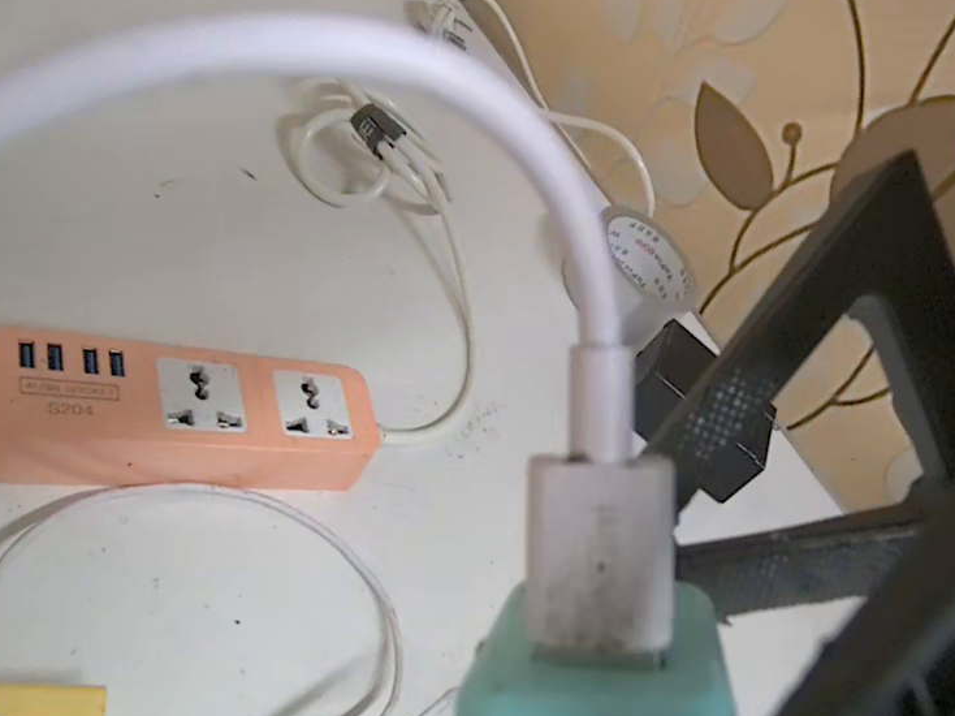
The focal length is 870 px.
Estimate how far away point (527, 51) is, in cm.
84.3
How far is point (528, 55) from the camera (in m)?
0.843
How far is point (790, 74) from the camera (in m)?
0.714
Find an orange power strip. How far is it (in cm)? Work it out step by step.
Pixel: (91, 412)
Opposite edges: (171, 482), (180, 347)
Size in the image = sqrt((180 - 171)^2 + (482 - 347)^2) = 135 px
Physical size ≈ 5.4 cm
Distance = focal length * physical size / size in the image = 870 * 5.4 / 135 = 34.8 cm
